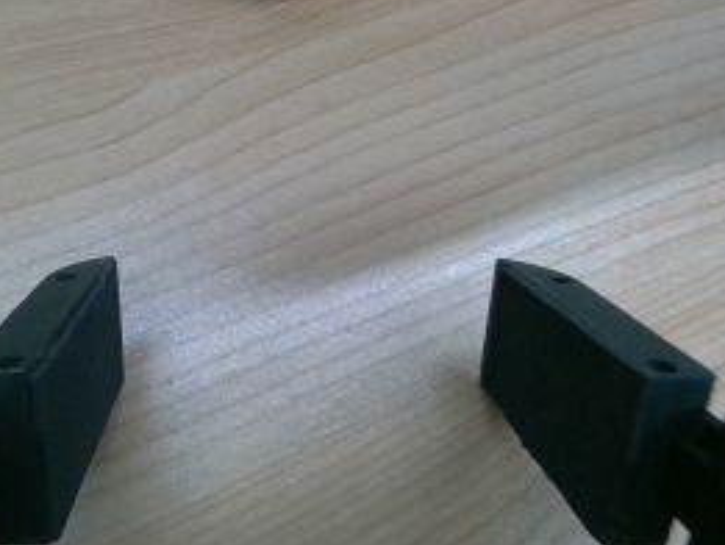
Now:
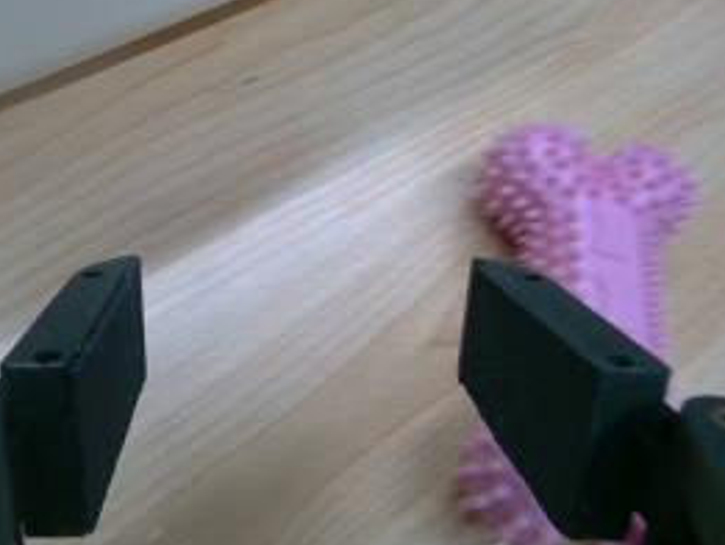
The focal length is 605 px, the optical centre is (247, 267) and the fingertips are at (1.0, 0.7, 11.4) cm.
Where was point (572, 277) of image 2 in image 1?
out of view
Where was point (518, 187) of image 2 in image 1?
out of view
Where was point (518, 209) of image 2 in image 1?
out of view
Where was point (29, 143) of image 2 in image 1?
[448, 17]
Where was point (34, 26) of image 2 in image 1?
out of view
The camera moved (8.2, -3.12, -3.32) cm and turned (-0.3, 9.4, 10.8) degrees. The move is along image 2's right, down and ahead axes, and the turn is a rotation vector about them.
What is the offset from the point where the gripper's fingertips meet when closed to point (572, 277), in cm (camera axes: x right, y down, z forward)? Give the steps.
Match in image 1: out of view, so can't triangulate
Estimated depth ≈ 15.1 cm
Right of the camera = (x − centre x) × depth ÷ focal length = (572 − 247) × 15.1 ÷ 605 = 8.1 cm
Down from the camera = (y − centre y) × depth ÷ focal length = (277 − 267) × 15.1 ÷ 605 = 0.2 cm
From the fingertips = (right, down, depth) − fingertips = (8.1, 0.2, 15.1) − (1.0, 0.7, 11.4) = (7.1, -0.5, 3.7) cm
Would the fingertips close on that exact spot? no
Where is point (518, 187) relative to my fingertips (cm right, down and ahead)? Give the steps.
Match in image 1: out of view, so can't triangulate
Estimated depth ≈ 16.9 cm
Right of the camera = (x − centre x) × depth ÷ focal length = (518 − 247) × 16.9 ÷ 605 = 7.6 cm
Down from the camera = (y − centre y) × depth ÷ focal length = (187 − 267) × 16.9 ÷ 605 = -2.2 cm
From the fingertips = (right, down, depth) − fingertips = (7.6, -2.2, 16.9) − (1.0, 0.7, 11.4) = (6.6, -2.9, 5.5) cm
Would the fingertips close on that exact spot? no
